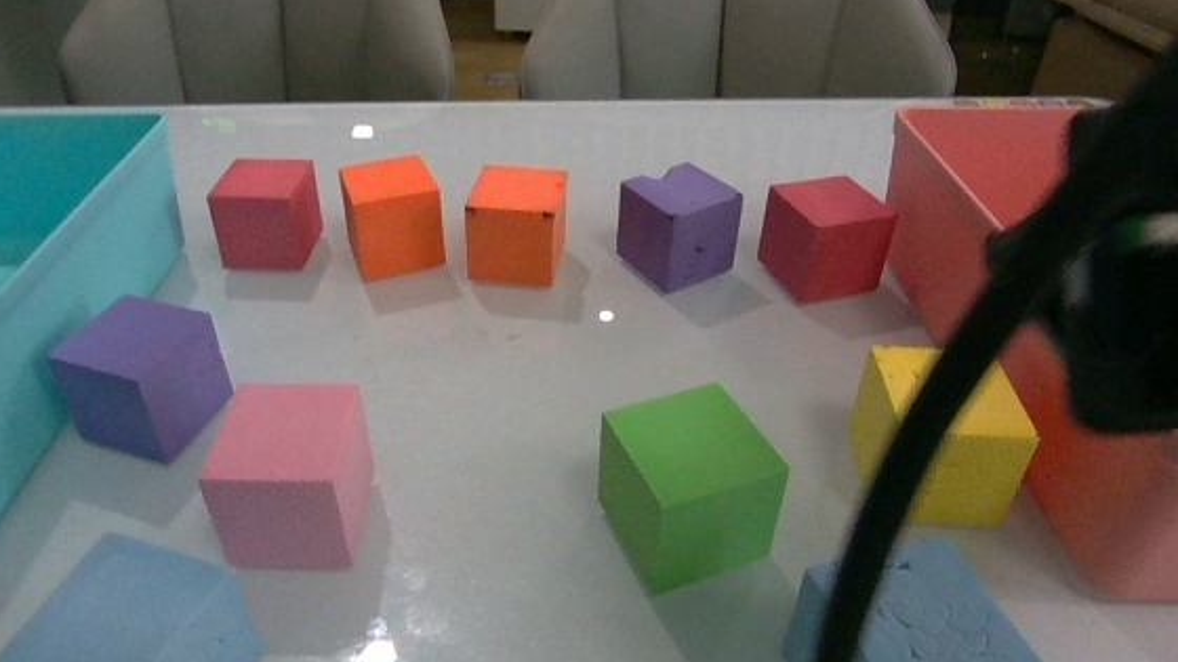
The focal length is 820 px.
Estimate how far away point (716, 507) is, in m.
0.348
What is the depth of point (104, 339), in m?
0.431
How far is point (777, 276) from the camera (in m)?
0.561
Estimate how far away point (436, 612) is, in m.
0.363
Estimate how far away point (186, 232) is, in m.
0.601
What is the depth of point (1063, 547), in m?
0.371
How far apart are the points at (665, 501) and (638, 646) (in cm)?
7.0
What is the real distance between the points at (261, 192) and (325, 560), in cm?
29.3
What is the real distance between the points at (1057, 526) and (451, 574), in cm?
28.8
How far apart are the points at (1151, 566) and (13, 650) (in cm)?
44.6
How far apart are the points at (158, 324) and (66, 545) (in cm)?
11.7
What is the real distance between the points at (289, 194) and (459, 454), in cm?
24.1
